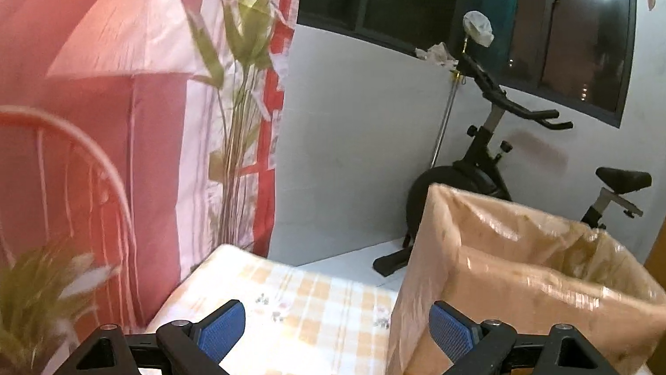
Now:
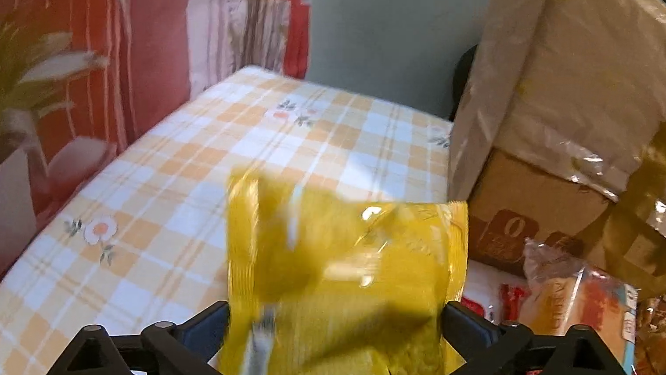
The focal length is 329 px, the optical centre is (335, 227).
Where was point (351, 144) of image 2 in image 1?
[314, 340]
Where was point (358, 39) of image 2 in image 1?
[318, 178]
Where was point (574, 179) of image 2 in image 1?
out of view
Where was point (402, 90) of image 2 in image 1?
[359, 219]
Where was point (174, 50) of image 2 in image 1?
[168, 245]
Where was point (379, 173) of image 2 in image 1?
[335, 367]
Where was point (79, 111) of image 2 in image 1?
[102, 311]
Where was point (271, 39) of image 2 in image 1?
[243, 210]
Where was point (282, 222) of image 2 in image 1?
out of view
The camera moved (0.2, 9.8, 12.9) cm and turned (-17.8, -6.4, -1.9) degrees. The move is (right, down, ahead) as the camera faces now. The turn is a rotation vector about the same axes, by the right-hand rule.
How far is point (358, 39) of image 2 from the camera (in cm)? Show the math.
In image 1: (318, 178)
Lens distortion: too large to triangulate
Depth ≈ 105.4 cm
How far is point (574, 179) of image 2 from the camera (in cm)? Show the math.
In image 1: out of view, so can't triangulate
Depth ≈ 16.2 cm
